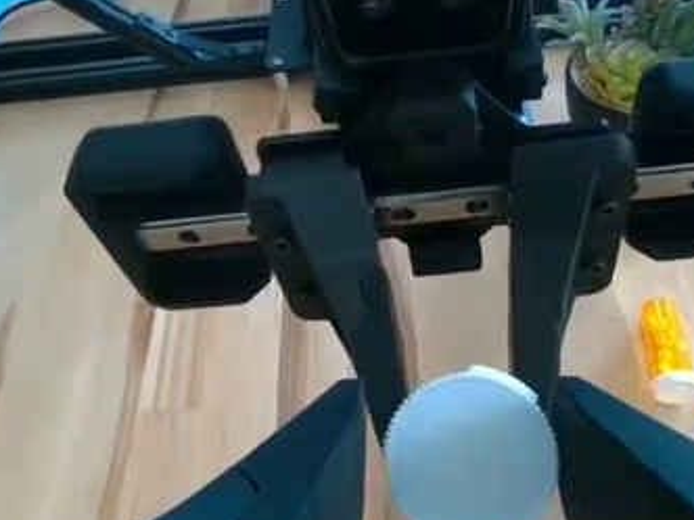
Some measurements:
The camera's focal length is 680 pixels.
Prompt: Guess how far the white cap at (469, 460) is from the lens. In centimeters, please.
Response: 9.8 cm

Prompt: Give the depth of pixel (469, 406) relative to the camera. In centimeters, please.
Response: 9.8 cm

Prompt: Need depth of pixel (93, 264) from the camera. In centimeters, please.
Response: 51.0 cm

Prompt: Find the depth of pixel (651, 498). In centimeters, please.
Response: 6.9 cm

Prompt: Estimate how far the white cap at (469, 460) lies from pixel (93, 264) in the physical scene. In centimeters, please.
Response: 46.0 cm

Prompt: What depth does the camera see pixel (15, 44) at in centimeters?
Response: 67.9 cm

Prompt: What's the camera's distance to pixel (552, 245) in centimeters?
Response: 16.0 cm

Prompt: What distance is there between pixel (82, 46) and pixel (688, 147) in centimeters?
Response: 62.0 cm

